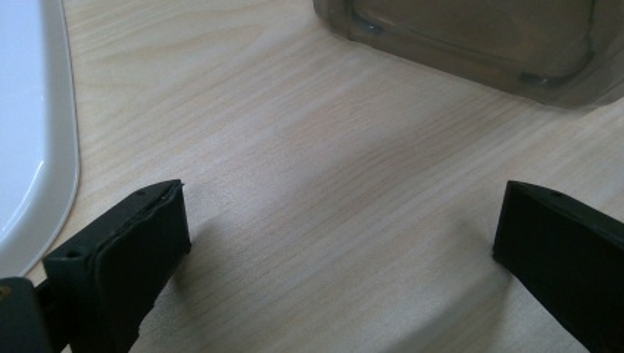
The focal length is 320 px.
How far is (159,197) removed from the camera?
7.6cm

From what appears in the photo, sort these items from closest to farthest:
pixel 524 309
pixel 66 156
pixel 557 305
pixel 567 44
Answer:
pixel 557 305, pixel 524 309, pixel 66 156, pixel 567 44

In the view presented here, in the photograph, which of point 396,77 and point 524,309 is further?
point 396,77

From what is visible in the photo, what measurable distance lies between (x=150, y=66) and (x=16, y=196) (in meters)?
0.066

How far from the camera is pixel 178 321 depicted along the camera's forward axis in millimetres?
90

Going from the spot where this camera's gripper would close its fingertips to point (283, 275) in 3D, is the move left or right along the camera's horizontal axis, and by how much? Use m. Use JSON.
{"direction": "left", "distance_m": 0.018}

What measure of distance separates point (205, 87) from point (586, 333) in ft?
0.437

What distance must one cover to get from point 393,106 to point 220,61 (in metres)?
0.073

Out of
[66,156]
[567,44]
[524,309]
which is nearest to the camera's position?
[524,309]

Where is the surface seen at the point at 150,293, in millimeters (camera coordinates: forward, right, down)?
(69, -35, 26)

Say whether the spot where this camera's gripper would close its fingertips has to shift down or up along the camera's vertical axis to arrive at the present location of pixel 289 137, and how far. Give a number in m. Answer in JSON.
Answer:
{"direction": "up", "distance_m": 0.022}

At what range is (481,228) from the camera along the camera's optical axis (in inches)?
3.99

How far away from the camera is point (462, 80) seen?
0.127 m

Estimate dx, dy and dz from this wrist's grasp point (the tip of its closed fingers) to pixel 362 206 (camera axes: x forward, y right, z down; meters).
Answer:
(-0.009, 0.007, 0.002)

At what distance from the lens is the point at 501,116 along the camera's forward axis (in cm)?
11.9

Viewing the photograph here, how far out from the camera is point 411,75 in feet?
0.421

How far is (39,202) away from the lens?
106 mm

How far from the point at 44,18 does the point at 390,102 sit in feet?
0.506

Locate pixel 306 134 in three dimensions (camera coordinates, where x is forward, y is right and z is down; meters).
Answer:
(0.117, -0.002, -0.015)

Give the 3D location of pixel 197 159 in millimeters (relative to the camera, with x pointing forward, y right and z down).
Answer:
(113, -40, -6)

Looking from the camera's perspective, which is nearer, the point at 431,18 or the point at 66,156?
the point at 66,156

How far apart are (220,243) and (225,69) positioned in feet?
0.235

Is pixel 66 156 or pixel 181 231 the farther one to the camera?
pixel 66 156

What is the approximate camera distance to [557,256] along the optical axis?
67 mm

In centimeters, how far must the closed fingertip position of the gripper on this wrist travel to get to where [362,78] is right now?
5.0

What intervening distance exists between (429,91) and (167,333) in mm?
121

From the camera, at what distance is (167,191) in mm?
79
